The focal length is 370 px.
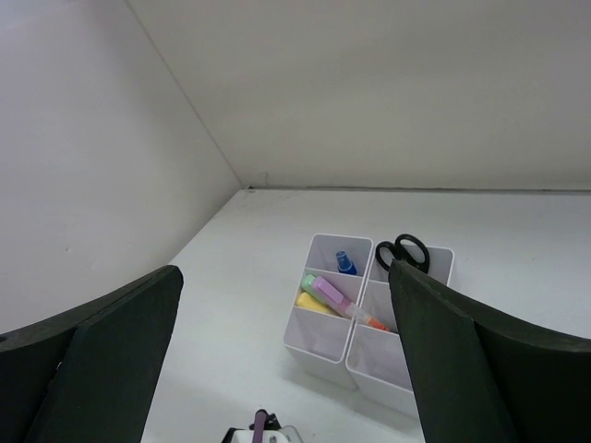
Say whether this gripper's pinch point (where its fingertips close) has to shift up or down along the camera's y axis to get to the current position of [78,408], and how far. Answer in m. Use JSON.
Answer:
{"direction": "down", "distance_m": 0.022}

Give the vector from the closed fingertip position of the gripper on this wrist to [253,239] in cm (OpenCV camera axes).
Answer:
(-9.3, 1.5, 67.1)

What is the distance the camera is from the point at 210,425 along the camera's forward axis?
50.3 cm

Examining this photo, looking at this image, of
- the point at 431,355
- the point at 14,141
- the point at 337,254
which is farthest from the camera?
the point at 14,141

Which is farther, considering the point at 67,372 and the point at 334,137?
the point at 334,137

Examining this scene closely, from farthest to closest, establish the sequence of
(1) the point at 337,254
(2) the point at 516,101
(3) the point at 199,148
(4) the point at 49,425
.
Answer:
1. (3) the point at 199,148
2. (2) the point at 516,101
3. (1) the point at 337,254
4. (4) the point at 49,425

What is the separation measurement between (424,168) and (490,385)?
688mm

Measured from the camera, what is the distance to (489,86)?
0.55m

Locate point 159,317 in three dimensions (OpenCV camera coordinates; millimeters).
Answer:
(-47, 32, 125)

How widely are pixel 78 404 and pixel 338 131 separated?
73.1 centimetres

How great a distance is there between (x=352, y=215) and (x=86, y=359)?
68.4 cm

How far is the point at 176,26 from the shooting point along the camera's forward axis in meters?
0.79

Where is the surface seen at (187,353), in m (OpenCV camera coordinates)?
(-0.189, 0.224, 0.627)

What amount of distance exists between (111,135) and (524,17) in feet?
2.60

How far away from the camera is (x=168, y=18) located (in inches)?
31.15

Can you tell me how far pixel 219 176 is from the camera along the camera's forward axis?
103.6cm

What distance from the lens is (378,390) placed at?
16.15 inches

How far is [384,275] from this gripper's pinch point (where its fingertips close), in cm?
34.1

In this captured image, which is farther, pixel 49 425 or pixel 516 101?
pixel 516 101

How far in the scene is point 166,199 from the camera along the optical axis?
91.7 cm

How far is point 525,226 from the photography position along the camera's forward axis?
1.819 feet

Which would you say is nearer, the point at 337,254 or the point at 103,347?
the point at 103,347

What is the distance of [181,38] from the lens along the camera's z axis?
811 mm

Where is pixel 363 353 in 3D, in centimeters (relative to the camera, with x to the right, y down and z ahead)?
(8.0, 15.7, 44.0)

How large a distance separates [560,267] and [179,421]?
574 mm

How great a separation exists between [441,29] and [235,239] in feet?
1.89

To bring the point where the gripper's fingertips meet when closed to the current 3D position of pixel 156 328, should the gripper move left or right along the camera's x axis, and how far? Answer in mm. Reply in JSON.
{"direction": "left", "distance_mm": 42}
